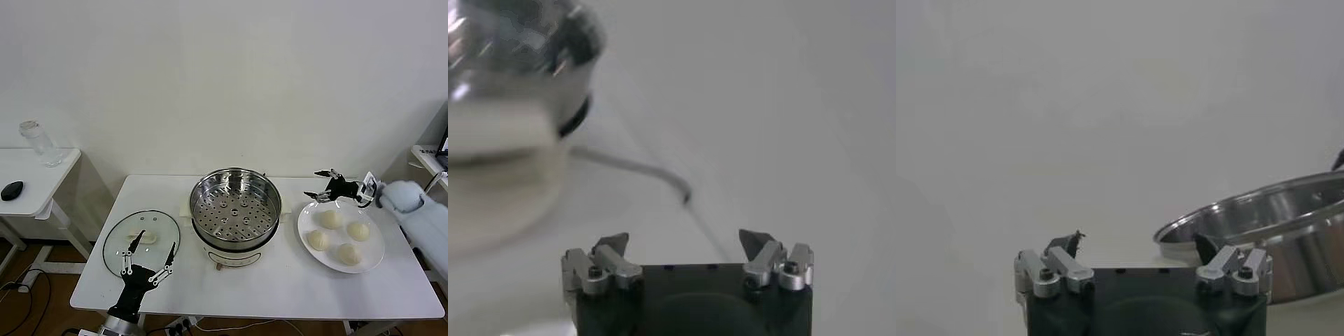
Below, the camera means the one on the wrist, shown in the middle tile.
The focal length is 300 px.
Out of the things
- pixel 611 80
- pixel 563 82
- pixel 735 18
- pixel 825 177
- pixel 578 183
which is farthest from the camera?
pixel 611 80

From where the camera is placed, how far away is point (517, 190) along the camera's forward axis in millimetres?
281

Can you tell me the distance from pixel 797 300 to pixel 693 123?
392 mm

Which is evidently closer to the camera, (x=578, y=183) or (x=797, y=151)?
(x=797, y=151)

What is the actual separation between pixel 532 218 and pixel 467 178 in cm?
16.5

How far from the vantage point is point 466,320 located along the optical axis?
0.286 meters

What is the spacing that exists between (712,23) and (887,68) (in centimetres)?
24.2

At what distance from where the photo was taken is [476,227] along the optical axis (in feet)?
1.166

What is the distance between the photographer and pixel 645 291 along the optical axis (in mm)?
142

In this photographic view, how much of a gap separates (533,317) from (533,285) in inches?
1.40

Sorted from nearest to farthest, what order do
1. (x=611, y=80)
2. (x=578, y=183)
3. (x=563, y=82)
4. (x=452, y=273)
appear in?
1. (x=563, y=82)
2. (x=452, y=273)
3. (x=578, y=183)
4. (x=611, y=80)

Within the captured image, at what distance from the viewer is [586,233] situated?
1.347 ft

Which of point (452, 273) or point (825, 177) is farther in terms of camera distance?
point (825, 177)

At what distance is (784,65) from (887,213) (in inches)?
8.14

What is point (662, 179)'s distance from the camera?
56.0cm

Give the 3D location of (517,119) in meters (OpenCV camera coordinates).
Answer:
(-0.114, -0.035, 0.224)

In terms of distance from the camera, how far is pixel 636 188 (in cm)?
51.5

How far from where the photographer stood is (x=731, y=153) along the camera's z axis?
0.456 metres

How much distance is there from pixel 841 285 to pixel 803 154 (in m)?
0.167

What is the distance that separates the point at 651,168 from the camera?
0.573m

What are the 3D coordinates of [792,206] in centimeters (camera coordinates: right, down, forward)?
(15.9, 5.1, 39.4)

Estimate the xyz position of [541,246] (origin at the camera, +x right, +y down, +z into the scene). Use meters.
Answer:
(-0.162, 0.097, 0.372)
